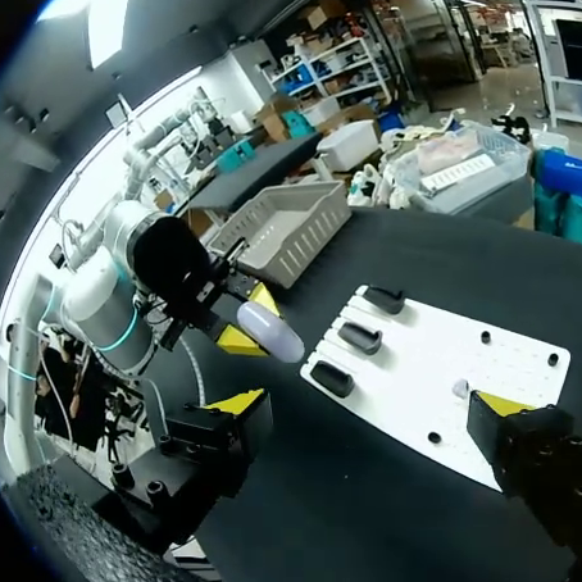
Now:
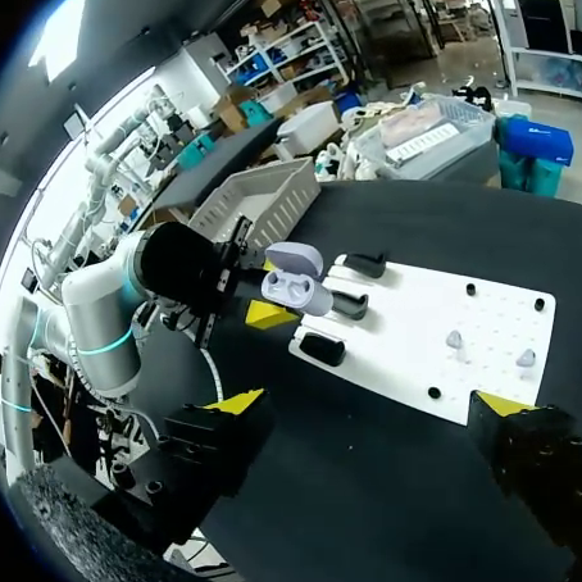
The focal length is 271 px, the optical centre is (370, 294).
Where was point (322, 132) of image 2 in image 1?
[361, 151]
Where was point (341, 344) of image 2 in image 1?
[351, 376]
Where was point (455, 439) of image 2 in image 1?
[452, 484]
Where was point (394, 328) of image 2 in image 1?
[404, 367]
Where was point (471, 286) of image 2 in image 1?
[486, 334]
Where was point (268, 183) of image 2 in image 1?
[300, 201]
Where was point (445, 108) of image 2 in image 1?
[482, 138]
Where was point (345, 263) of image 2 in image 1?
[365, 295]
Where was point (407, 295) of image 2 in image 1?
[421, 335]
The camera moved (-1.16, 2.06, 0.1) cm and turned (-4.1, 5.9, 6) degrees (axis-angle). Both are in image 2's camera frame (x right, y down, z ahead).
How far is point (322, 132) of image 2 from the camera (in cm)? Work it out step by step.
In image 1: (361, 151)
Lens distortion: too large to triangulate
Estimated depth ~ 153.8 cm
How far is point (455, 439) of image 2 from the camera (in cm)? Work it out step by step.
In image 1: (452, 484)
Lens distortion: too large to triangulate
Estimated depth ~ 22.7 cm
